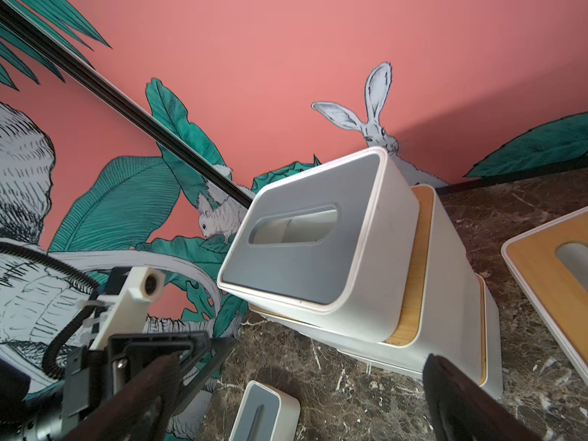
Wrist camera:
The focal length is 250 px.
1. From where the camera sits, does point (45, 154) lie nearer than point (347, 377)? Return a boolean.
False
2. Please tell me whether point (73, 192) or point (274, 208) is farther from the camera.
Point (73, 192).
3. Determine whether point (445, 153) is positioned farther from the camera than point (460, 291). Return a boolean.
True
4. What's the depth of point (304, 301) in this frame?
Approx. 15.7 cm.
5. Point (274, 208) to point (347, 377), how far?
Approx. 37.9 cm.
6. Estimate the true distance between point (304, 301) and point (460, 291).
Approx. 16.3 cm.
